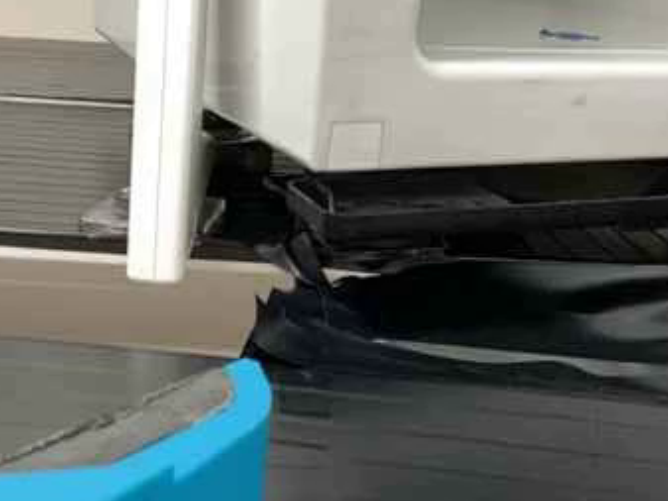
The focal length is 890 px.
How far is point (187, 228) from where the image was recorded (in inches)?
11.91

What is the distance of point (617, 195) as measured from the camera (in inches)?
14.01

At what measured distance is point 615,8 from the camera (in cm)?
54.0

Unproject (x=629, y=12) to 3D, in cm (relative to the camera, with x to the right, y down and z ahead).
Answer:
(16.7, -13.5, 53.0)

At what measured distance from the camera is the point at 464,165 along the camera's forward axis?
1.036 feet

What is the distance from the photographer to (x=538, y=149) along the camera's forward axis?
32.3 centimetres

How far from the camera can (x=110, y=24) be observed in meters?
0.483

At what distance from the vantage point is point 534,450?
0.754ft

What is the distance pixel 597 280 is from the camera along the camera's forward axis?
0.351 m

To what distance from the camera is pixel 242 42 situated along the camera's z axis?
0.322 m
